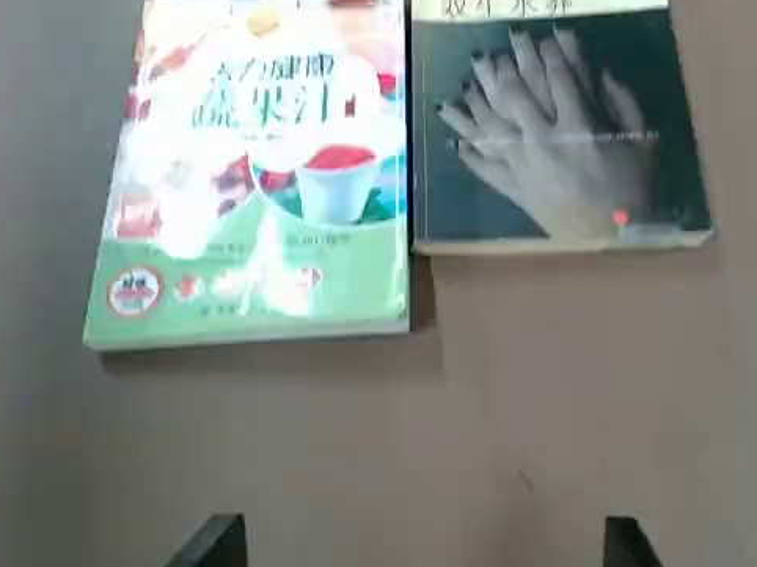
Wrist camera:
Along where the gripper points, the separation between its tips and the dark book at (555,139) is twenty-one centimetres.
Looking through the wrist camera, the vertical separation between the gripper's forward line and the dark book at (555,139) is thirteen centimetres up.
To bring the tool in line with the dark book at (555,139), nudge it right.
